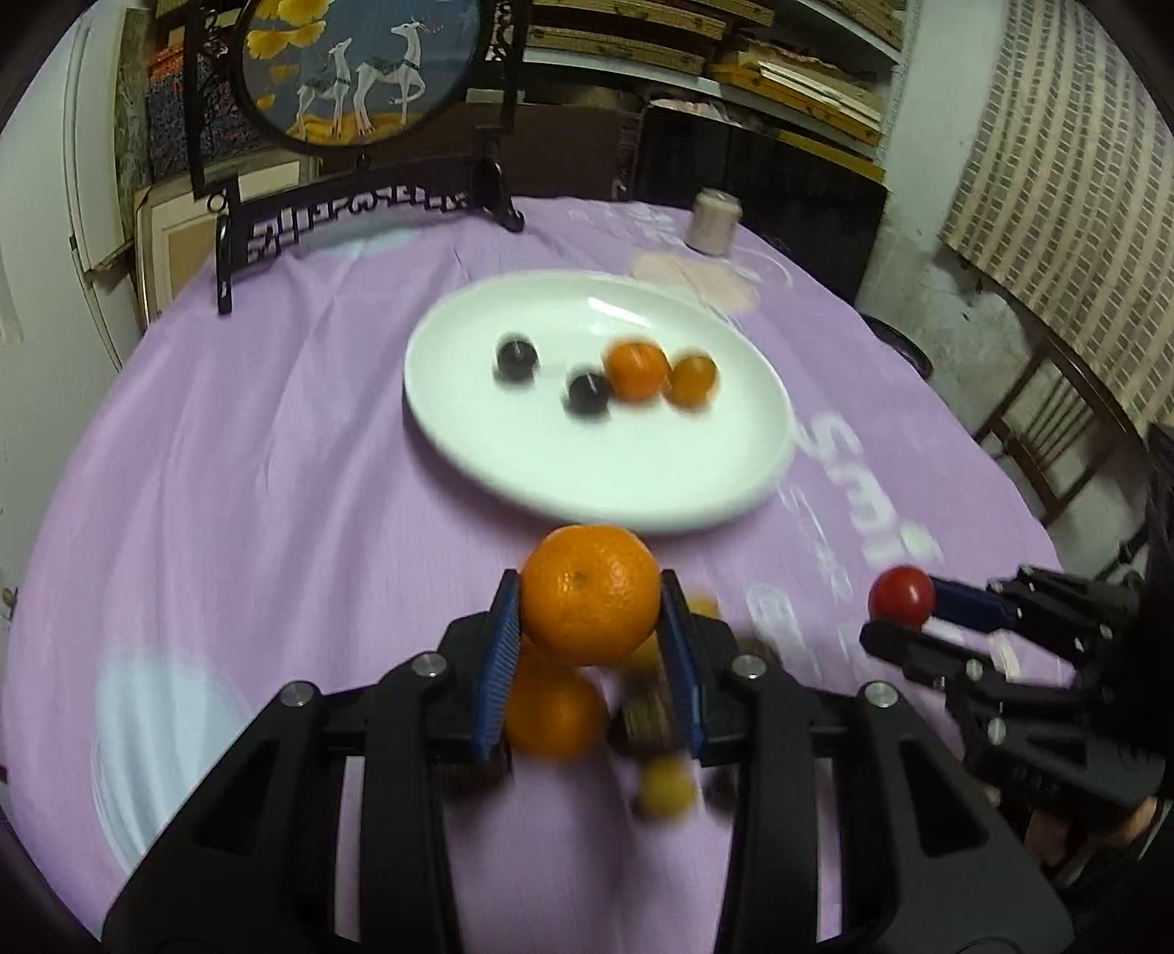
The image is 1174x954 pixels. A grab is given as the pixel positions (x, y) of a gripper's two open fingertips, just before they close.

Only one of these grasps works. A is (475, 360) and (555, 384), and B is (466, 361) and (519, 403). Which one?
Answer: A

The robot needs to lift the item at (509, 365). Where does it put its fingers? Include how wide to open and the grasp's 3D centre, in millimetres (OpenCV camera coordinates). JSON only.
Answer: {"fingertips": [[491, 351], [542, 392]], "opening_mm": 54, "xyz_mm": [-48, -63, 293]}

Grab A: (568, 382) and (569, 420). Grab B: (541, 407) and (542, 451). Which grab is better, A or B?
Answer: A

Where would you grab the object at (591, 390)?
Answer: [[553, 376], [623, 433]]

